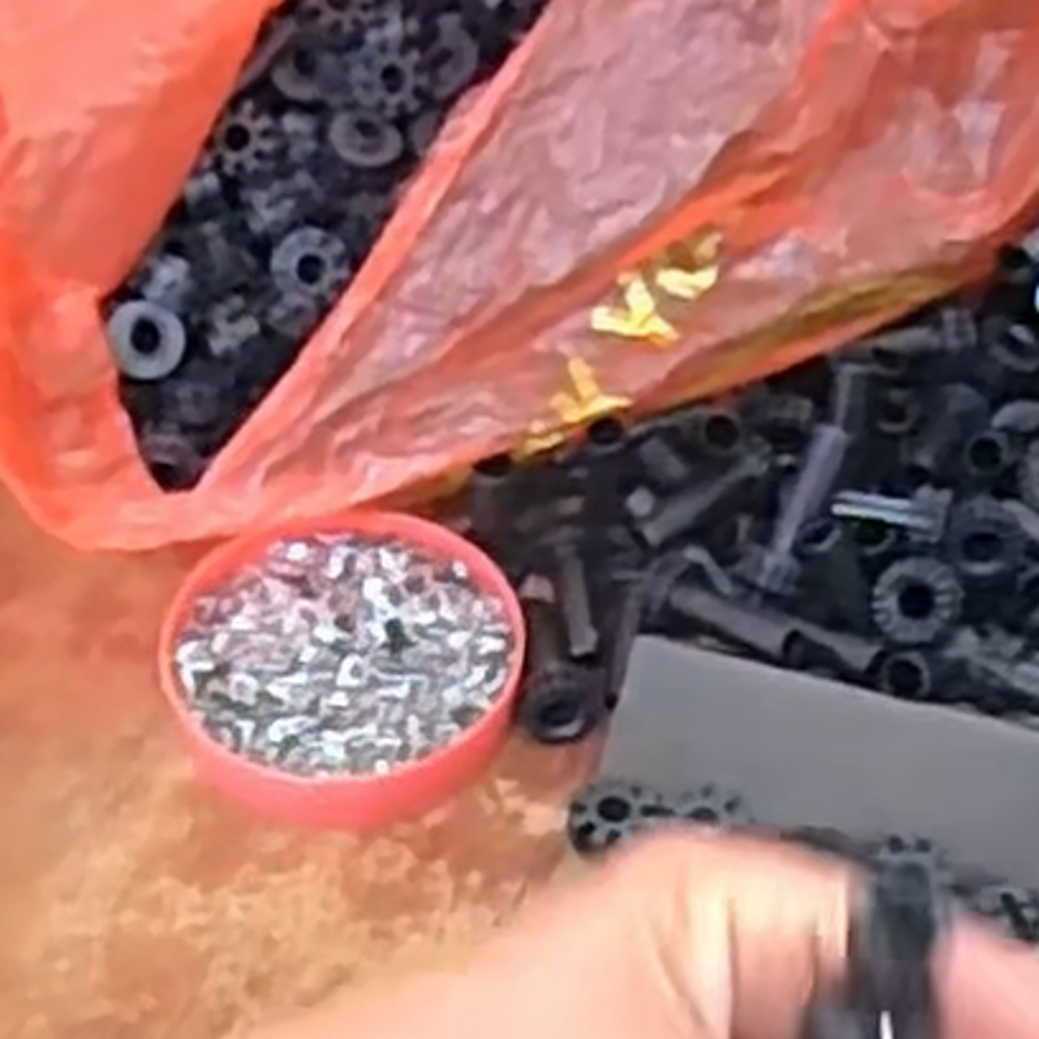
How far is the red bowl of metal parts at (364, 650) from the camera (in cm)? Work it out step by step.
Edge pixels: (159, 670), (524, 670)
Physical size ≈ 8.4 cm
Apparent size = 524 − 159 = 365 px
Focal length ≈ 1940 px
Depth = focal length × physical size ÷ apparent size = 1940 × 8.4 ÷ 365 = 44.6 cm
